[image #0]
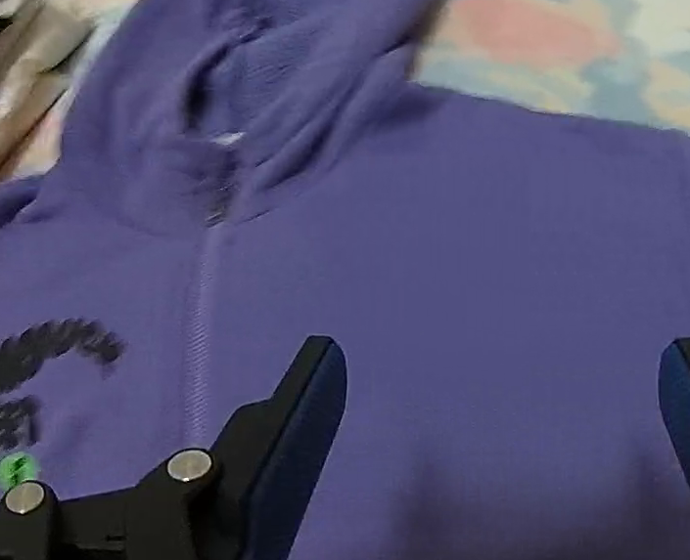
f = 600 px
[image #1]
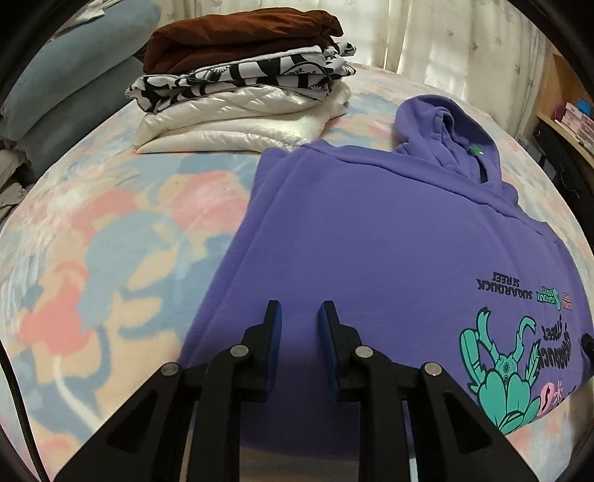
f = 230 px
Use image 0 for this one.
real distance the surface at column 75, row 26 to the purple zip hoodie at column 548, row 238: 423 millimetres
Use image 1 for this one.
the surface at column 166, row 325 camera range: 119 millimetres
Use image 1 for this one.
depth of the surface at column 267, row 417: 82 millimetres
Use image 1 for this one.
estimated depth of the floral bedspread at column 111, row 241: 154 millimetres
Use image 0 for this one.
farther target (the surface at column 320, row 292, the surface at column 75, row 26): the surface at column 75, row 26
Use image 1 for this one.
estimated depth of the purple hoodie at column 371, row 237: 143 millimetres
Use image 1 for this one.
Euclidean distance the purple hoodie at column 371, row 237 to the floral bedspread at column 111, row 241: 212 millimetres
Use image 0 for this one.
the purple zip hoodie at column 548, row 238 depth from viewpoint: 251 millimetres
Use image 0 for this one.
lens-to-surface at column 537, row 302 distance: 237 millimetres
